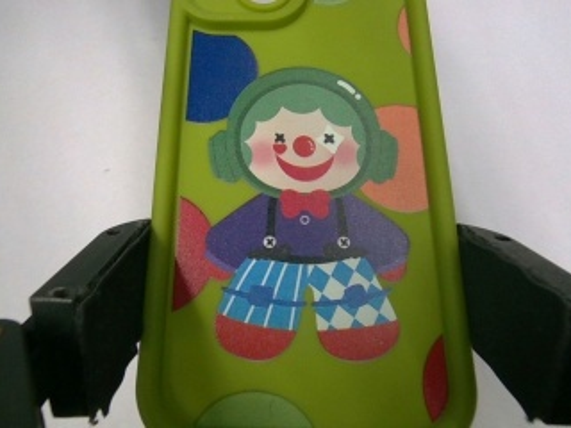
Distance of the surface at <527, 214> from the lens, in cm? 17.4 centimeters.
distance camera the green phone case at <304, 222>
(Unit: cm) 8.4 centimeters.
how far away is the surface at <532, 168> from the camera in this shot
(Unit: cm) 18.2 centimeters.
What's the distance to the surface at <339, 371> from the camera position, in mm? 76 millimeters.
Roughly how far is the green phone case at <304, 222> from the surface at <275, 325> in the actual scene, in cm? 2.2 centimeters.
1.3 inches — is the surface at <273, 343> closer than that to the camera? No.
